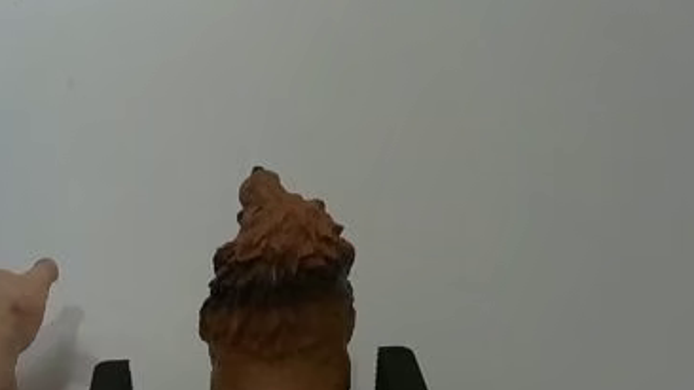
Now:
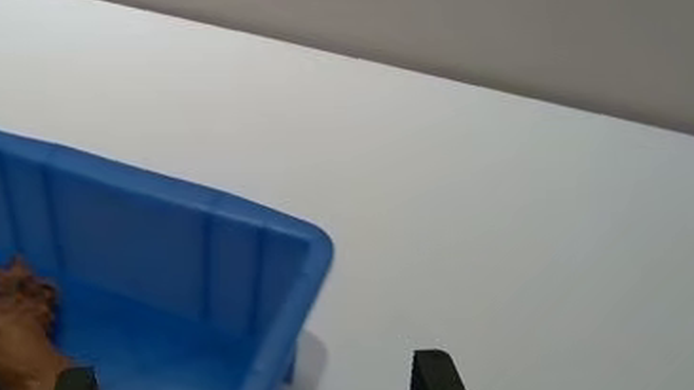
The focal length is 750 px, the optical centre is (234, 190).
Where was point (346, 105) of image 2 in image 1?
out of view
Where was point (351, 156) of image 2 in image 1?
out of view
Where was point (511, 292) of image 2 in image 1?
out of view
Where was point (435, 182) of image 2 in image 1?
out of view
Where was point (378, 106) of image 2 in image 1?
out of view
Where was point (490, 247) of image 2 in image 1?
out of view
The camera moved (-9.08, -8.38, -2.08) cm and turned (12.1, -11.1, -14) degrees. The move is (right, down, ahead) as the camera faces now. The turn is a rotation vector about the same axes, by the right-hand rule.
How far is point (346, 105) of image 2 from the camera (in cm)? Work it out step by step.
Same point in image 1: out of view, so can't triangulate
Depth ~ 47.1 cm
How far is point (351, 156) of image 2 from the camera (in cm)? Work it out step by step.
Same point in image 1: out of view, so can't triangulate
Depth ~ 43.6 cm
